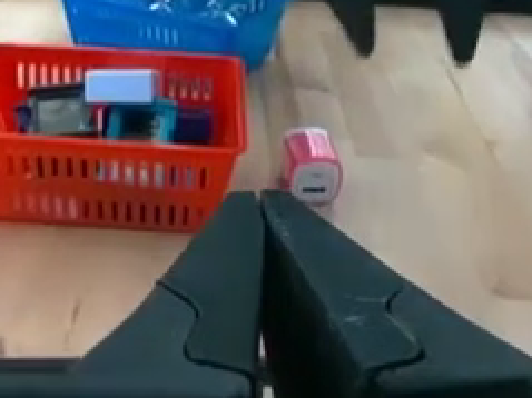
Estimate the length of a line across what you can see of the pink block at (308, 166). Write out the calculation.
True size ≈ 3.1 cm
Opposite edges: (283, 166), (341, 166)
Size in the image = 341 − 283 = 58 px
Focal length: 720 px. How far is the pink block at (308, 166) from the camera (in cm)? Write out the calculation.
Depth = focal length × true size / size in the image = 720 × 3.1 / 58 = 38.5 cm
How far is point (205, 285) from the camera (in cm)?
7.3
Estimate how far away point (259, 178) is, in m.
0.42
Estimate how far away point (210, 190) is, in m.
0.35
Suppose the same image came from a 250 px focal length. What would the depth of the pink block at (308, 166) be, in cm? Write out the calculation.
Depth = focal length × true size / size in the image = 250 × 3.1 / 58 = 13.4 cm
